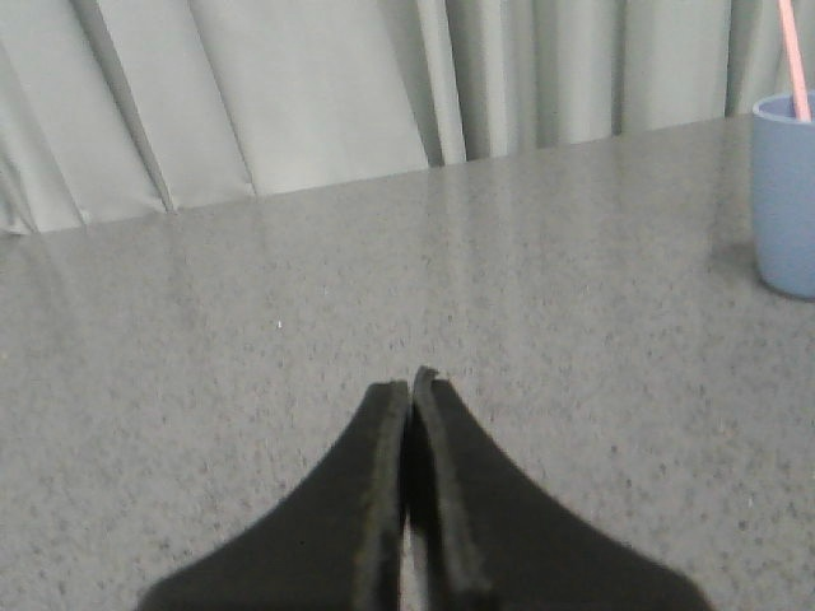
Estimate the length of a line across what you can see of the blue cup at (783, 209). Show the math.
True size ~ 11.1 cm
Endpoints: (783, 94), (783, 292)
Apparent size = 292 - 94 = 198 px
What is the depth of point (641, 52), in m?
0.71
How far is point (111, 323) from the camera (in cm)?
44.3
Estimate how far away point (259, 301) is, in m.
0.45
